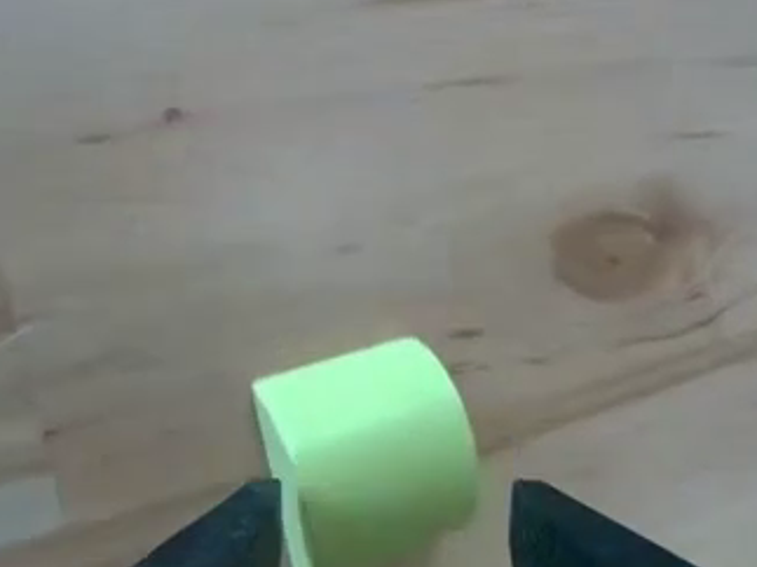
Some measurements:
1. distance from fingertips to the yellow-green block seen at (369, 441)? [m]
0.013
